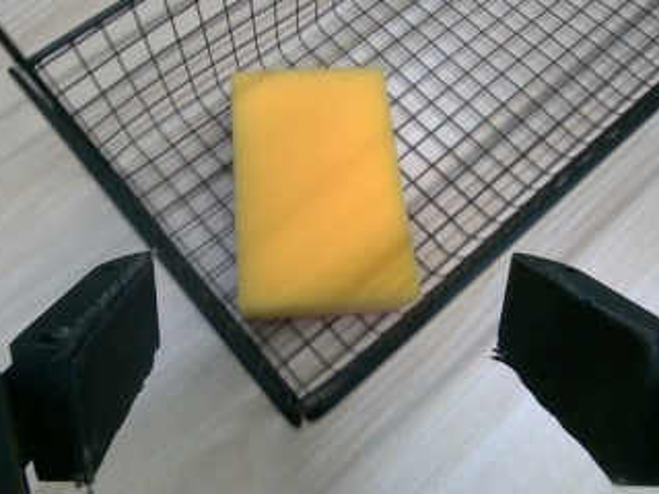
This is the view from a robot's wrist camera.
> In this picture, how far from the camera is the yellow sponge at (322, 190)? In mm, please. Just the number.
176
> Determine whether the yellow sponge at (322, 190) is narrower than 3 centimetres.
no
